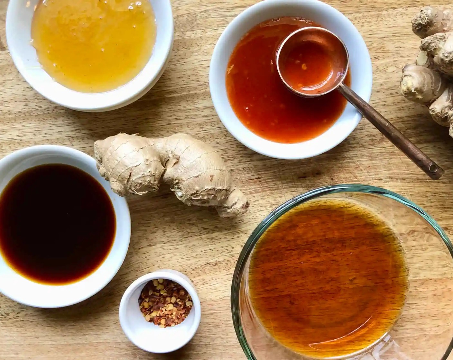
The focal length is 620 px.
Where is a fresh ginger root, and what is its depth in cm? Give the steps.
Position in the image: (171, 167)
Edges: (94, 148), (247, 201)
Size in the image = sqrt((247 - 94)**2 + (201 - 148)**2) = 162 px
True size ~ 9.9 cm
Depth = focal length * true size / size in the image = 620 * 9.9 / 162 = 37.9 cm
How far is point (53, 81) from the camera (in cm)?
39.1
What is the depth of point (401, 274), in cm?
39.0
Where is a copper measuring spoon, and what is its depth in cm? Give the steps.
Position in the image: (348, 93)
Edges: (290, 34), (439, 177)
Size in the image = sqrt((439 - 290)**2 + (177 - 34)**2) = 207 px
True size ~ 12.9 cm
Depth = focal length * true size / size in the image = 620 * 12.9 / 207 = 38.6 cm
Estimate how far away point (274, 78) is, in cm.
39.6
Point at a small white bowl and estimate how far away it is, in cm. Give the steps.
Position in the image: (151, 330)
Edges: (124, 331), (198, 299)
Size in the image = sqrt((198 - 124)**2 + (331 - 299)**2) = 81 px
True size ~ 5.1 cm
Depth = focal length * true size / size in the image = 620 * 5.1 / 81 = 39.0 cm
